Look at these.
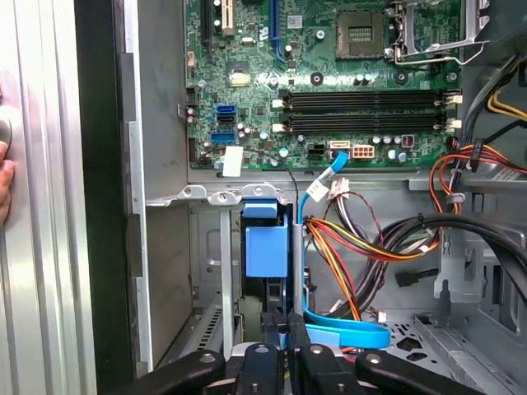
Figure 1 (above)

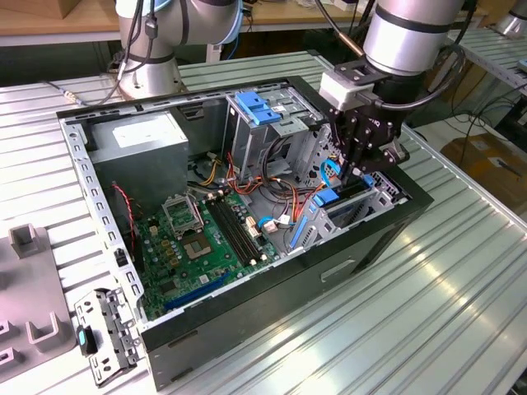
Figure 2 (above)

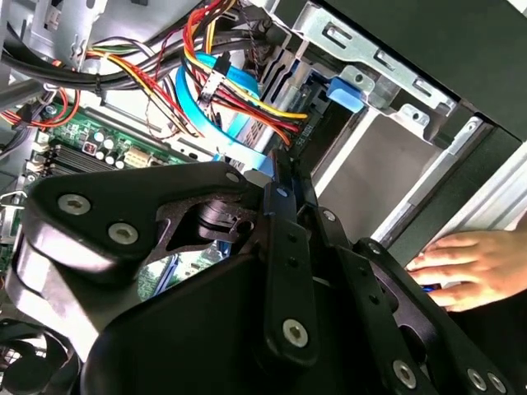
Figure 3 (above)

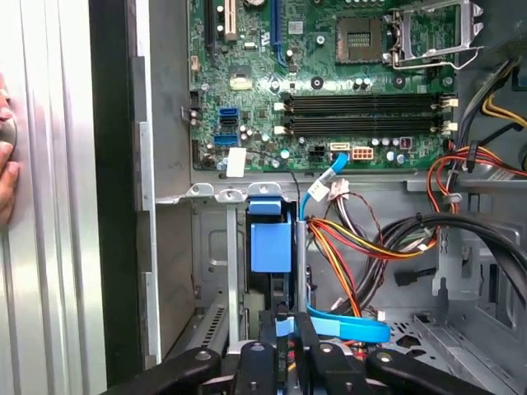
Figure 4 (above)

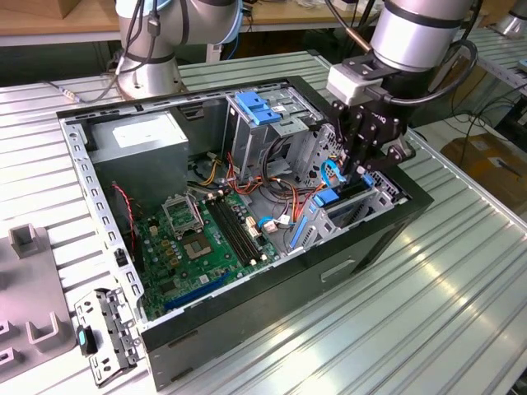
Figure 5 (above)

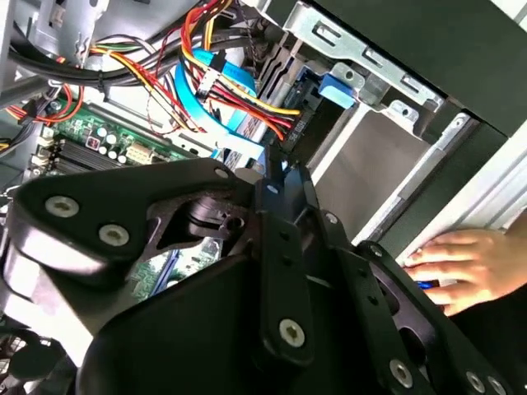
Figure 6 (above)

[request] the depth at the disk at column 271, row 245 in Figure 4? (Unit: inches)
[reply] ~6.8 inches
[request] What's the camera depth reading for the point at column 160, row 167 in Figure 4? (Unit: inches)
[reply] ~9.7 inches
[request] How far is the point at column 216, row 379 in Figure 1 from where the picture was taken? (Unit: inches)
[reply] ~4.0 inches
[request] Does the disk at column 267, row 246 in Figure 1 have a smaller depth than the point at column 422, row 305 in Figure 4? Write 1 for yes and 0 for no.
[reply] 1
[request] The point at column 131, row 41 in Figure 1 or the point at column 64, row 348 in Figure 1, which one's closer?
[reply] the point at column 131, row 41 in Figure 1
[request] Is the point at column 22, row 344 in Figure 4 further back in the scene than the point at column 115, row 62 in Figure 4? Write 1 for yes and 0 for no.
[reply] 1
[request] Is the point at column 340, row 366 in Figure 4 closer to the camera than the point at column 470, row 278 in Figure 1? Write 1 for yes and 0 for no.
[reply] 1
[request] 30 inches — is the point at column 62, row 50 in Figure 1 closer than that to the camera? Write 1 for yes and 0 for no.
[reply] 1
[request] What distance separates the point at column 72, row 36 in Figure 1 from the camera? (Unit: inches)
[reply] ~12.7 inches
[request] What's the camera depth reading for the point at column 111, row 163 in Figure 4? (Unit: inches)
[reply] ~6.2 inches
